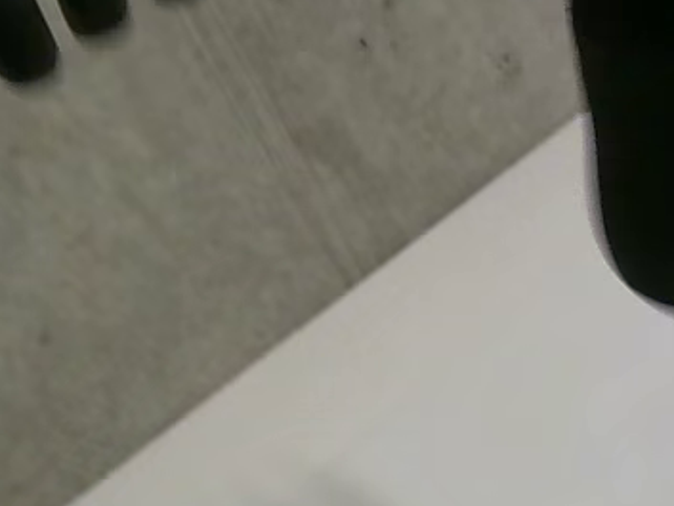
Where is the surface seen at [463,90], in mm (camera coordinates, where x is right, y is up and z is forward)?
(103, 133, 611)

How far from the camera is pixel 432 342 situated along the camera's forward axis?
429 mm

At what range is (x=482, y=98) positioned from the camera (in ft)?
2.031

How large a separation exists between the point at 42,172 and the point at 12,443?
0.577 ft

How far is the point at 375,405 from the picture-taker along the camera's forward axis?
0.400m

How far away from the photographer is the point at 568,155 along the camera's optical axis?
586mm

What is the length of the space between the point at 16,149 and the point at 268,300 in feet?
0.662

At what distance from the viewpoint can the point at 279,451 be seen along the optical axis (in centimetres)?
41.1

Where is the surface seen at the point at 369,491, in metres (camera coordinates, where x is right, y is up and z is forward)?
(0.014, -0.105, 0.339)

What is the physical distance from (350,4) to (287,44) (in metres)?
0.062

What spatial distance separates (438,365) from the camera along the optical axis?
403 mm

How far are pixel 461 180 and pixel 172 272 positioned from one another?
0.247 metres

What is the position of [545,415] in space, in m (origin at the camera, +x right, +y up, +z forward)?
(0.087, -0.068, 0.321)

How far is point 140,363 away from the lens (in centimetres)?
51.0

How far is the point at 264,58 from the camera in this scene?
21.07 inches

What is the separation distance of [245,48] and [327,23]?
2.72 inches

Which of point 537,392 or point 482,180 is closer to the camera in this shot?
point 537,392

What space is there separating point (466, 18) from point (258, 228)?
0.247 meters

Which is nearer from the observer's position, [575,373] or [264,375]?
[575,373]

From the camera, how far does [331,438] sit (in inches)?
15.52

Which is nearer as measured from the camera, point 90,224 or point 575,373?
point 575,373
